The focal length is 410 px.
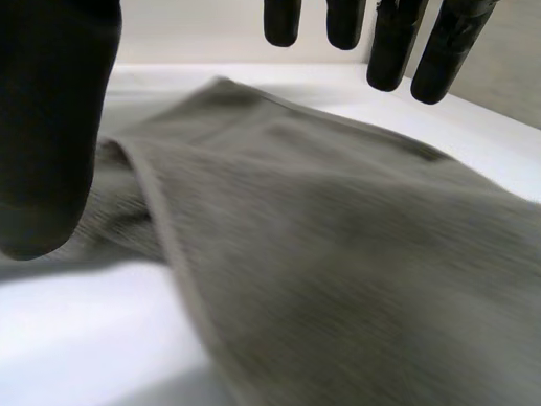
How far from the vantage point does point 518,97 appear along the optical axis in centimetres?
65.6

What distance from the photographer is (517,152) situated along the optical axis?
532mm

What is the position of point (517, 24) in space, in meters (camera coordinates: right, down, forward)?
(0.387, -0.280, 0.637)

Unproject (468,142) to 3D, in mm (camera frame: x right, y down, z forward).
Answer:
(255, -78, 530)

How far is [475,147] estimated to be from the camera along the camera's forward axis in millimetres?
523

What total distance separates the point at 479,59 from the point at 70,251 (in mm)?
706

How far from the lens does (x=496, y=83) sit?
68.1 cm

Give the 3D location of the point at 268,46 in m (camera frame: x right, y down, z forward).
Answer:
(-0.004, -0.279, 0.727)

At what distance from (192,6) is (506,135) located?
19.77 inches

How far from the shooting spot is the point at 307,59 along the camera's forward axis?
0.788 m

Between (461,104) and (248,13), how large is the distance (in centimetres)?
39.2

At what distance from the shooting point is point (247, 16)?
67.4 cm

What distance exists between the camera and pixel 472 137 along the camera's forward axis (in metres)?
0.554

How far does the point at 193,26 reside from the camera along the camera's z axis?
2.082ft

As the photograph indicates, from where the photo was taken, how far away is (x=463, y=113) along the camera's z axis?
651 mm
